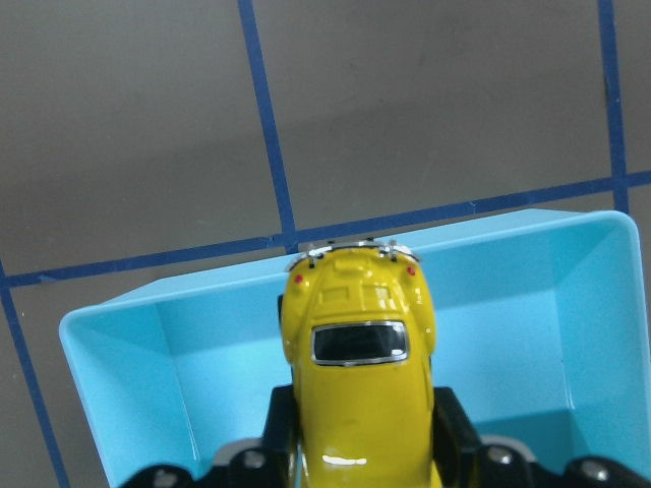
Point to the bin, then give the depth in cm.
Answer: 550,337, 35 cm
